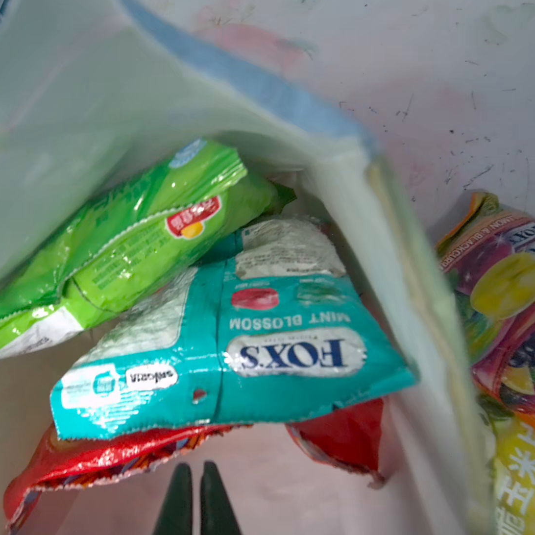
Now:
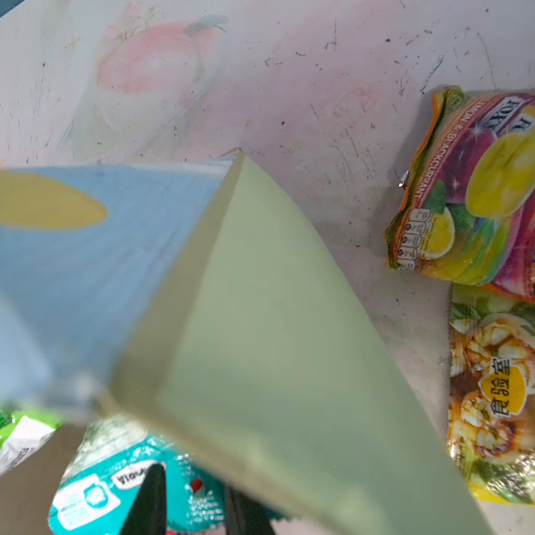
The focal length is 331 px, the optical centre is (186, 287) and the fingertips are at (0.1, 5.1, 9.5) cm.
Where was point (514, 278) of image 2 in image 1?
[488, 372]
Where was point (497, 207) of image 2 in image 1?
[495, 309]
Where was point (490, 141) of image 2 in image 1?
[508, 253]
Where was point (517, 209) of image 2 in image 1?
[510, 317]
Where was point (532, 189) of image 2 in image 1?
[527, 306]
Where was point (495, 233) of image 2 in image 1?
[486, 330]
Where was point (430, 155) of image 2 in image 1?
[455, 244]
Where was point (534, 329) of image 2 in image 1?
[488, 419]
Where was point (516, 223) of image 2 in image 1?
[505, 328]
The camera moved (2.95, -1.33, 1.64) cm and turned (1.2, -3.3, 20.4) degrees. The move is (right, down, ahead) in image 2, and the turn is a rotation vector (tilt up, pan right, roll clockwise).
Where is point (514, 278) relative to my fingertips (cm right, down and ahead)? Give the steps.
In image 1: (488, 372)
Lens distortion: small, but non-square pixels can throw off triangulation
Depth by eye ≈ 18.8 cm
Right of the camera = (x − centre x) × depth / focal length = (514 − 186) × 18.8 / 331 = 18.6 cm
Down from the camera = (y − centre y) × depth / focal length = (278 − 287) × 18.8 / 331 = -0.5 cm
Offset = (right, down, depth) − fingertips = (18.6, -0.5, 18.8) − (0.1, 5.1, 9.5) = (18.5, -5.6, 9.3) cm
Between the fingers? no
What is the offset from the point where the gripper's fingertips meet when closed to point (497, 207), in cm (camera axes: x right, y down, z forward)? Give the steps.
In image 1: (495, 309)
Lens distortion: small
Corrected for the turn = (495, 309) rotated by (-1.2, 3.3, -20.4) degrees = (520, 199)
Parallax in x = 520 − 497 = 23 px
Pixels from centre = 520 − 186 = 334 px
Depth = (focal length × move right − pixels from centre × move ahead) / parallax = (331 × 2.95 − 334 × 1.64) / 23 = (976.45 − 547.76) / 23 = 428.69 / 23 = 18.6 cm
Right of the camera ≈ 17.5 cm
Down from the camera ≈ -4.2 cm
Offset = (right, down, depth) − fingertips = (17.5, -4.2, 18.6) − (0.1, 5.1, 9.5) = (17.4, -9.3, 9.1) cm
Between the fingers? no
